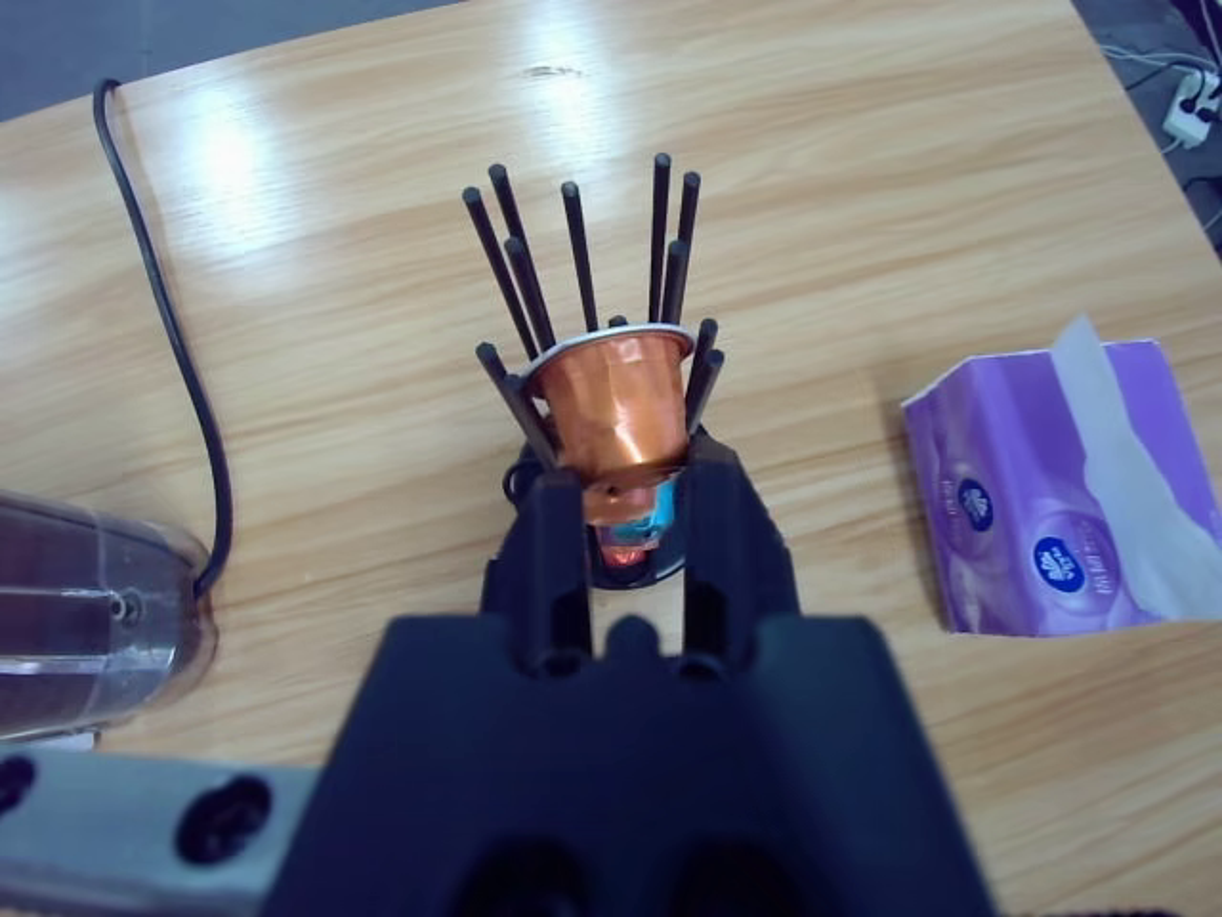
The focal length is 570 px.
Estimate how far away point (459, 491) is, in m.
0.30
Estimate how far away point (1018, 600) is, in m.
0.23
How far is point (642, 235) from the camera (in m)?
0.34
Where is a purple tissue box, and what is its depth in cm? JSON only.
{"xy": [1060, 490], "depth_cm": 23.4}
